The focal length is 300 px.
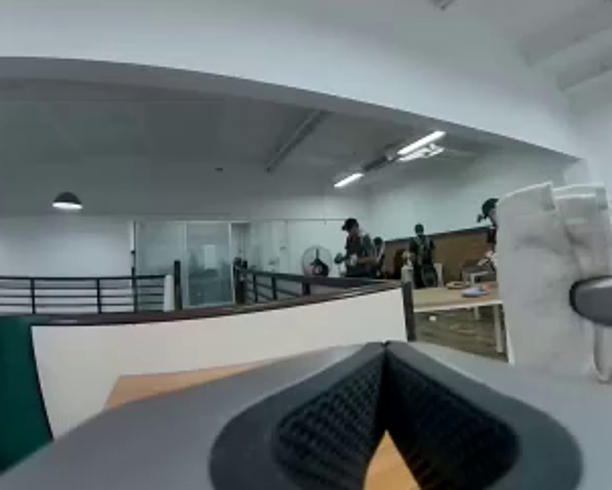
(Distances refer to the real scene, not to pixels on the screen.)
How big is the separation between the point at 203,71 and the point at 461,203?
15.844 feet

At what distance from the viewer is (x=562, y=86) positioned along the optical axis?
292.7 centimetres

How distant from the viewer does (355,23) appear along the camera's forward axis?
1788 mm

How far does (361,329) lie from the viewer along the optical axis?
1639mm

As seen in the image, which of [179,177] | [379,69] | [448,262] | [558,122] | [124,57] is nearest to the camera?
[124,57]

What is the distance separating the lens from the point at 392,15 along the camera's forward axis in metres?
1.909

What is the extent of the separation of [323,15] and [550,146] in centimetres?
288.7

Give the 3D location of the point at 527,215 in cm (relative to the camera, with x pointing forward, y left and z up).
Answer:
(16.2, -14.1, 1.5)

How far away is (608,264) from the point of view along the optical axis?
0.139 metres

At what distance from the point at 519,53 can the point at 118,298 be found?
8635 mm

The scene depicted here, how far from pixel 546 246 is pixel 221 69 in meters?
1.704

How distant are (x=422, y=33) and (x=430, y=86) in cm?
53.0

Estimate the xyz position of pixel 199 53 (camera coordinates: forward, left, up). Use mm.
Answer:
(1429, 601, 957)

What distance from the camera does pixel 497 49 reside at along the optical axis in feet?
7.884

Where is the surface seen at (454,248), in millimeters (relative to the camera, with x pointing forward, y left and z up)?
(5217, -2720, -115)

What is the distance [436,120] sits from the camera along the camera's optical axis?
2.005 m

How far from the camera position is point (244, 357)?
4.771ft

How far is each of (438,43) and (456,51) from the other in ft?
0.770

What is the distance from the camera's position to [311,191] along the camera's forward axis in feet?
19.662

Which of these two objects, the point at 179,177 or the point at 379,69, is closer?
the point at 379,69

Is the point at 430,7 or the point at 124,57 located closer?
the point at 124,57

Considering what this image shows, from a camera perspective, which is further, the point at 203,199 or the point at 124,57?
the point at 203,199

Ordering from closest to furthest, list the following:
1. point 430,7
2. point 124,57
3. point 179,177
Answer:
1. point 124,57
2. point 430,7
3. point 179,177
